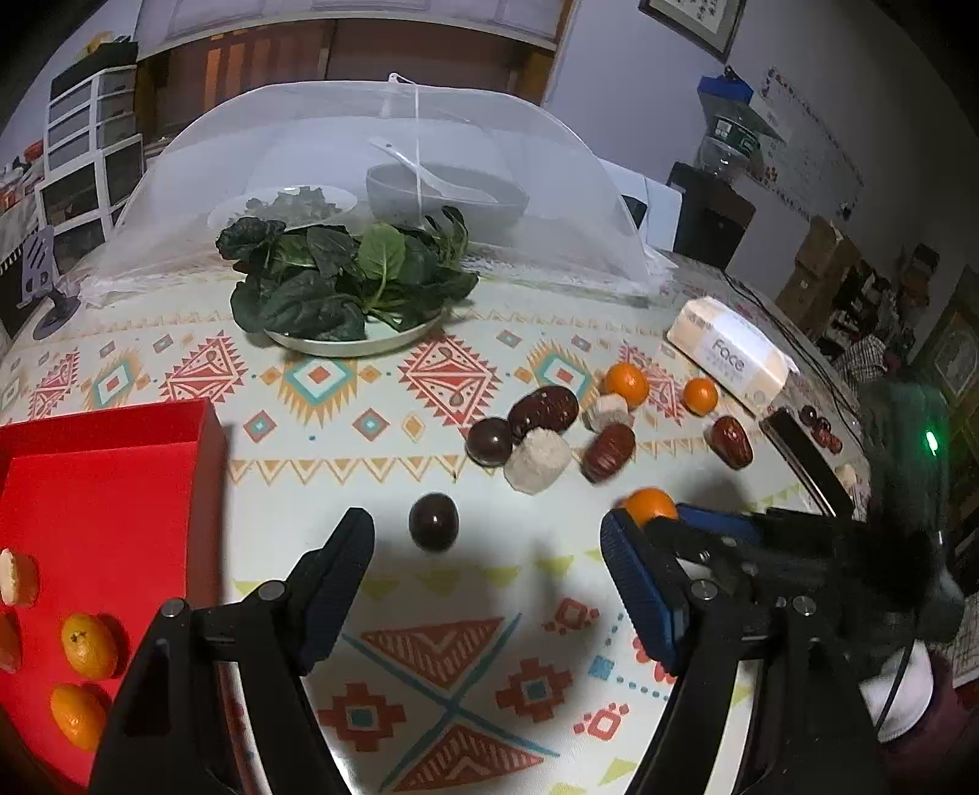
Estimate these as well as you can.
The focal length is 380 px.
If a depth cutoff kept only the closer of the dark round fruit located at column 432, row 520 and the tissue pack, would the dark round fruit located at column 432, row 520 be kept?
Yes.
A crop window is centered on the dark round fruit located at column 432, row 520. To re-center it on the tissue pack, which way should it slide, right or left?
Right.
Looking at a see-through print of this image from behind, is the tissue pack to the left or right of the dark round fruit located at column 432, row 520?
Left.
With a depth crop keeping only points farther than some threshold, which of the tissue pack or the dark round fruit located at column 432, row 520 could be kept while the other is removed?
The tissue pack.
